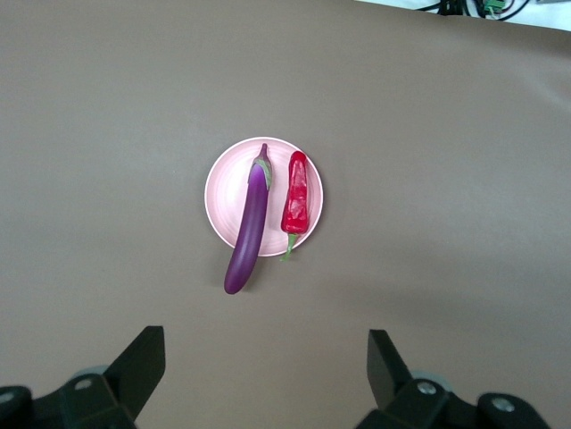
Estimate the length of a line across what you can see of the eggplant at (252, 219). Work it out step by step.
Physical size ~ 22.9 cm
Opposite edges: (235, 293), (267, 155)
Apparent size = sqrt((267 - 235)**2 + (293 - 155)**2) = 142 px
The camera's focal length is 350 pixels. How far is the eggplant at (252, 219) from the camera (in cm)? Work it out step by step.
Depth = focal length * physical size / apparent size = 350 * 22.9 / 142 = 56.4 cm
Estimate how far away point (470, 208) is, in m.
0.583
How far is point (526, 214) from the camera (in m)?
0.578
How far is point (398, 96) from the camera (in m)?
0.580
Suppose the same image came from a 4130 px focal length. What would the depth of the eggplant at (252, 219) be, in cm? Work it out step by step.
Depth = focal length * physical size / apparent size = 4130 * 22.9 / 142 = 666.0 cm
